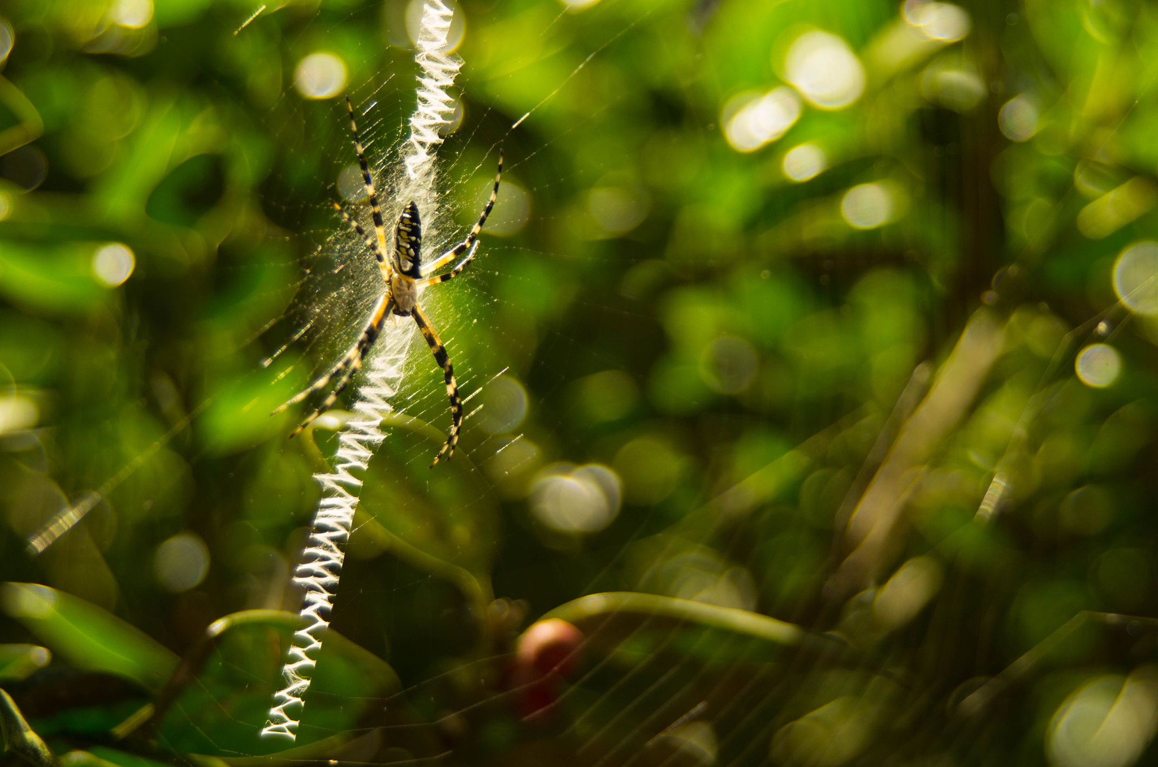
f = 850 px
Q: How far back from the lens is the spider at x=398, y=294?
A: 13.5 centimeters
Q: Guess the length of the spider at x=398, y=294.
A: 5.8 centimeters
